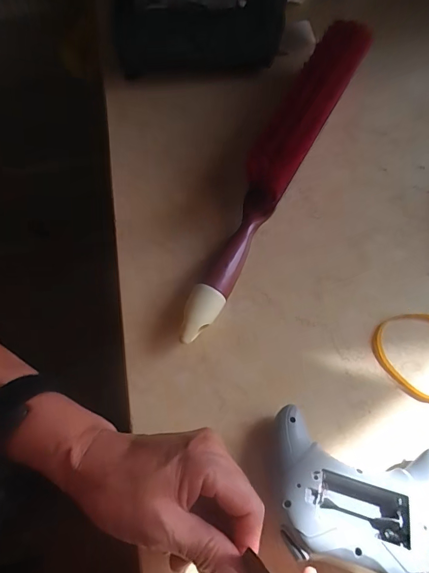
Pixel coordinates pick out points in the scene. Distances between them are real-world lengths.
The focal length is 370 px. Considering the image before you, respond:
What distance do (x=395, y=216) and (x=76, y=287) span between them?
3.295 feet

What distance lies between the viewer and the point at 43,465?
0.796 feet

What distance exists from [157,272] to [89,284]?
872 millimetres

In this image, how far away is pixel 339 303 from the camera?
35.4 centimetres

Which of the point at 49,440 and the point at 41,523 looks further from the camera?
the point at 41,523

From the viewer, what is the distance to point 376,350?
0.33 meters

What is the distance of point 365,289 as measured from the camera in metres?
0.36

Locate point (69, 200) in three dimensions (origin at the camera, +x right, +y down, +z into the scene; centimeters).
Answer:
(-38.8, -23.1, 100.3)

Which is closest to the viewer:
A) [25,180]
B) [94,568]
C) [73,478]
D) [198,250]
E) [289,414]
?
[73,478]

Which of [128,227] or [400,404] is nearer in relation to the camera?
[400,404]

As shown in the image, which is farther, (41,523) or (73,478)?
(41,523)

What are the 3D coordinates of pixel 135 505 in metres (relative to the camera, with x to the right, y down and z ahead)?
(-0.046, 0.129, 0.222)

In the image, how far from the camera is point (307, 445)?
0.28m

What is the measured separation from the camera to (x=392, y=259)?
1.207 feet

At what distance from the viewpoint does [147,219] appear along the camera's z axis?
0.39m

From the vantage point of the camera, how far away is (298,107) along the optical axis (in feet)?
1.16

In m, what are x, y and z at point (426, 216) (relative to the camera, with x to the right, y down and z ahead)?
(0.216, -0.072, 0.382)

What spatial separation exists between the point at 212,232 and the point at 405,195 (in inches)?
8.07

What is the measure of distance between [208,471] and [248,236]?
0.21 metres

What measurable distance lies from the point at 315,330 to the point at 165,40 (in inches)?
16.76

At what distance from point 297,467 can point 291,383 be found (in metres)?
0.07

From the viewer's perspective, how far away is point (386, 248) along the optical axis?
1.222 feet

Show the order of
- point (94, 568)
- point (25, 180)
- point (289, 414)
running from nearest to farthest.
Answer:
point (289, 414) < point (94, 568) < point (25, 180)
